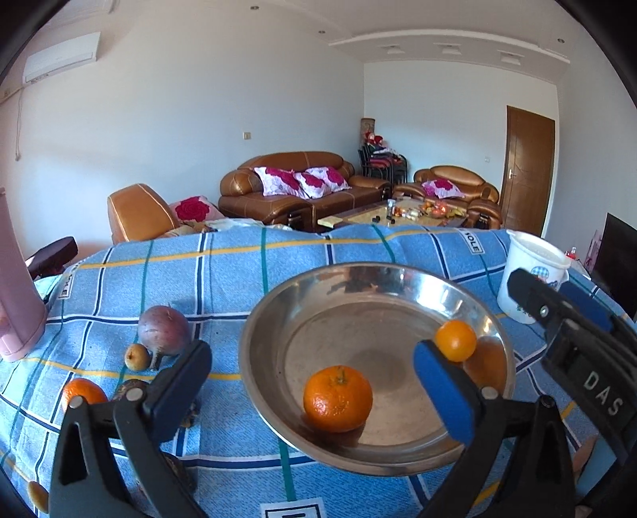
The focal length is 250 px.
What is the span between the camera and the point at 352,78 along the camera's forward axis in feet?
10.647

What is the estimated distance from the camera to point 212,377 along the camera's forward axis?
0.182m

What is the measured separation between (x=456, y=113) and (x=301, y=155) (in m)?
2.686

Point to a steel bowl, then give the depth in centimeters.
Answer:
[279, 319], 22.5 centimeters

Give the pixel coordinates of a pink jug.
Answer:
(16, 295)

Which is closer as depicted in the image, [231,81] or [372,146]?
[231,81]

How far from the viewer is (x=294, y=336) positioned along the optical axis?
0.228 metres

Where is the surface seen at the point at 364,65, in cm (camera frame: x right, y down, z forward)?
(100.0, -392.5, 329.9)

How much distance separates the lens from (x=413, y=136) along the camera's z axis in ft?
11.185

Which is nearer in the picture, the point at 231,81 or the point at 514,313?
the point at 514,313

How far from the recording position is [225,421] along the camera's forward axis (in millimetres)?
148

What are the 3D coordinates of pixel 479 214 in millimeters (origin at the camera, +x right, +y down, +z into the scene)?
(2061, -712, 2418)

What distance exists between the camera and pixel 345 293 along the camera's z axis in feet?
0.899

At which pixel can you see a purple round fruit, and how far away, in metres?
[164, 330], 0.181 metres

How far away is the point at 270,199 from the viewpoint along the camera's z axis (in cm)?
203.1

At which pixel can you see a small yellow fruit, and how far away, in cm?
[136,357], 17.2 cm

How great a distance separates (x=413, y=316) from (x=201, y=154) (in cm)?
257.5

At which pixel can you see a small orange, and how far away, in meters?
[455, 340], 0.162 meters

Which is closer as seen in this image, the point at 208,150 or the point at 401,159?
the point at 208,150

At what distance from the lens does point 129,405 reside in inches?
2.08

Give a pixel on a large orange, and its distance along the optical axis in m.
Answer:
[337, 399], 0.135 m

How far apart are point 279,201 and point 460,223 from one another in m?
1.550

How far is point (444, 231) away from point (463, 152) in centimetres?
391.9
